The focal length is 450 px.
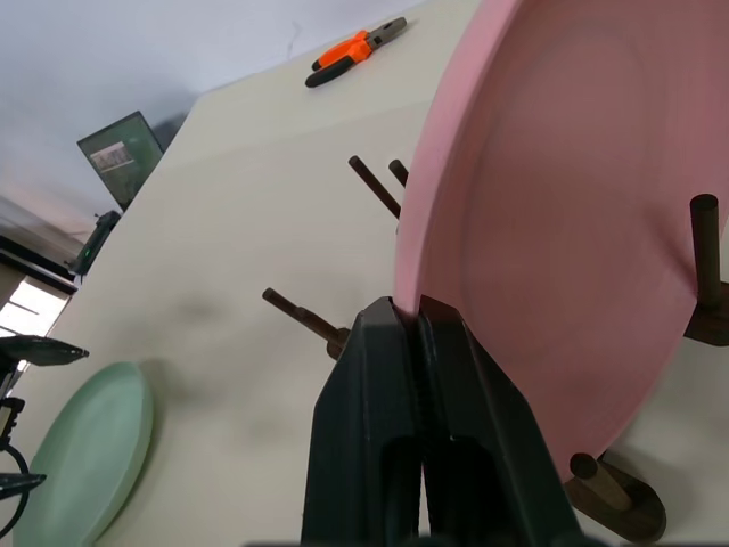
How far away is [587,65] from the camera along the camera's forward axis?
12.0cm

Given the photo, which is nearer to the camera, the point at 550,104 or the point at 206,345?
the point at 550,104

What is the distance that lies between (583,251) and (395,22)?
491 mm

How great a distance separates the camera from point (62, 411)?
48.6 centimetres

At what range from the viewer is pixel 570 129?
0.413 ft

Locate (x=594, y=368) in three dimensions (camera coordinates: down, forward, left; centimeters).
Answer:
(3.4, 16.0, -8.5)

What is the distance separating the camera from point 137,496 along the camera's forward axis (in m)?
0.387

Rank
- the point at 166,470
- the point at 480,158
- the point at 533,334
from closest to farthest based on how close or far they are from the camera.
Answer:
the point at 480,158, the point at 533,334, the point at 166,470

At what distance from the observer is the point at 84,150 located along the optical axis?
1036 mm

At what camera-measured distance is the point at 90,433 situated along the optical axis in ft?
1.524

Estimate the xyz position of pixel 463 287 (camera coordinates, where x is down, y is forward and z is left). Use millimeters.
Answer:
(3, 120, -28)

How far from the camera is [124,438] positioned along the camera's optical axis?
43.2 cm

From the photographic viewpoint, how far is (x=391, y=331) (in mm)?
78

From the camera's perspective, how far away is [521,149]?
0.117m

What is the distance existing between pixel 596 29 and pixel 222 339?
1.271ft

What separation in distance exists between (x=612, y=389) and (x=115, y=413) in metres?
0.464

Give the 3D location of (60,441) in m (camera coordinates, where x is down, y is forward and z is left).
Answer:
(0.176, 0.471, 0.314)

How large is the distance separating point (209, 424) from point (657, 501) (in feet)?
1.050

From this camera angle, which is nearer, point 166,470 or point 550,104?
point 550,104

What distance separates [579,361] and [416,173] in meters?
0.115

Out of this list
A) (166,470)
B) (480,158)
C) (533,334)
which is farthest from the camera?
(166,470)

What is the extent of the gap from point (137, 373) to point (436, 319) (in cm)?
45.0
